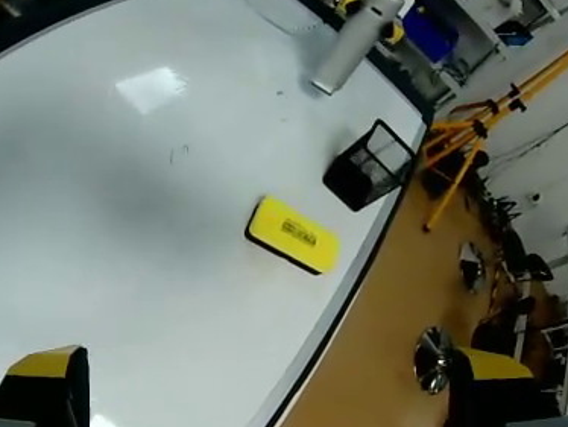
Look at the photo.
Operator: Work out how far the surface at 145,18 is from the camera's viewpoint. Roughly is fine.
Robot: 0.42 m.
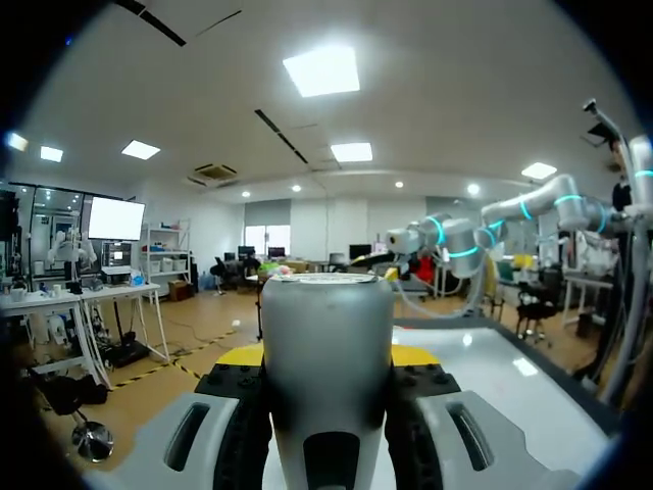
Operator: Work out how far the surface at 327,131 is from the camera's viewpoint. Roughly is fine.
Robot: 2.61 m.
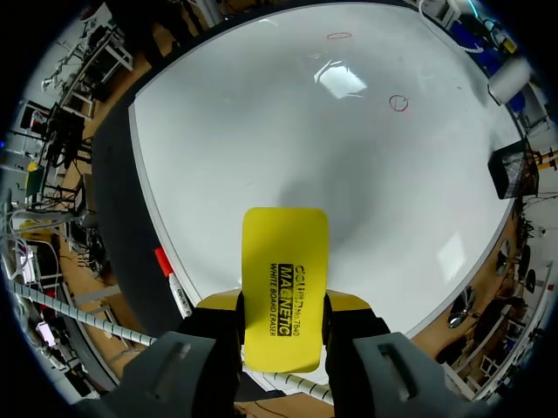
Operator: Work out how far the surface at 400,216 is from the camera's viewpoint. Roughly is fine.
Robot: 0.17 m.
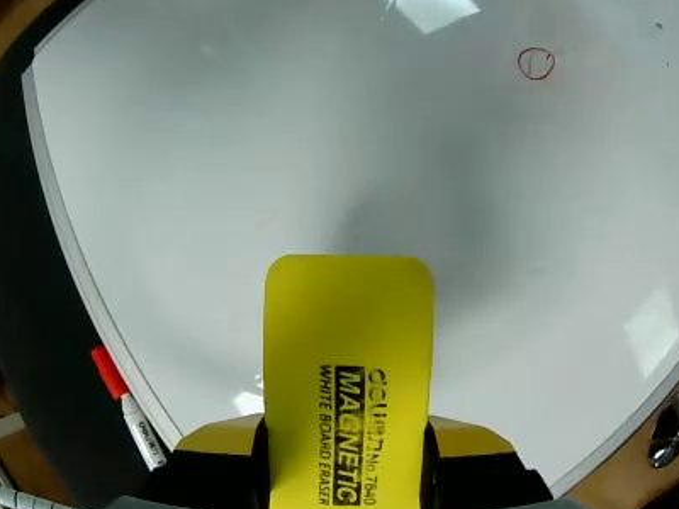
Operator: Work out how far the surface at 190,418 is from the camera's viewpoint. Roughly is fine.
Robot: 0.20 m.
